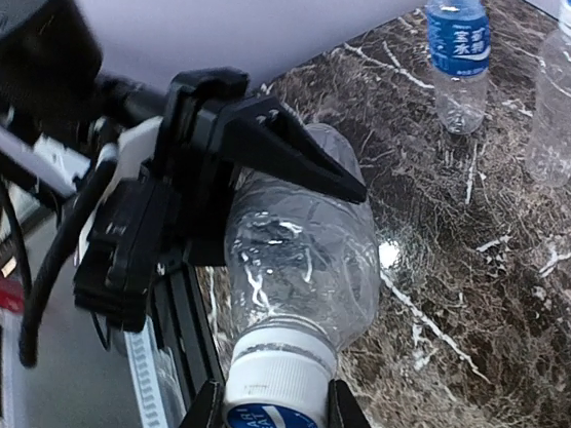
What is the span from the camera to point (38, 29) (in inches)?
4.22

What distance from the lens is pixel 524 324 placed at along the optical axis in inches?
10.51

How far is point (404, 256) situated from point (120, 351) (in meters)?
0.38

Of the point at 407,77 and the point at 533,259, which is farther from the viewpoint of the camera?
the point at 407,77

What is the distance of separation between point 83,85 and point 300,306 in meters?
0.15

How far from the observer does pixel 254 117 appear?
0.499 feet

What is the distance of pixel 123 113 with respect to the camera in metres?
0.17

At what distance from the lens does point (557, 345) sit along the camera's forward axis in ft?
0.80

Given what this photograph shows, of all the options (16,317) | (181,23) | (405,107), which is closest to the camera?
(405,107)

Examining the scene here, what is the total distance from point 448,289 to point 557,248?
12.8 centimetres

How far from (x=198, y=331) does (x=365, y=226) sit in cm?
30.2

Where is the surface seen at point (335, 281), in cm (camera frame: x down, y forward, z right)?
(2.2, 11.4, 1.6)

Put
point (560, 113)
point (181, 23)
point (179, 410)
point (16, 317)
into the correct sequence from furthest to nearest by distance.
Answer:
point (16, 317)
point (181, 23)
point (179, 410)
point (560, 113)

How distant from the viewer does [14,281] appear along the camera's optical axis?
521mm

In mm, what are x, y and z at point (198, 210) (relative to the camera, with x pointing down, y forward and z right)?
(-2, 165, -42)

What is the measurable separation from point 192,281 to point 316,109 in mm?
296

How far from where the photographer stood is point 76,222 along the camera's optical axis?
92 millimetres

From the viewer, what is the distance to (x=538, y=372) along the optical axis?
0.789ft

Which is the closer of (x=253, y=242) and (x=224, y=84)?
(x=253, y=242)

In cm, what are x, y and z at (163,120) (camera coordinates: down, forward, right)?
(-4.2, 14.6, -5.4)

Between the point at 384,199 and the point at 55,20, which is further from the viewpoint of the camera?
the point at 384,199

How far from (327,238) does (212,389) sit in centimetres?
6.7

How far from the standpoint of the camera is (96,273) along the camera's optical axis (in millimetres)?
91
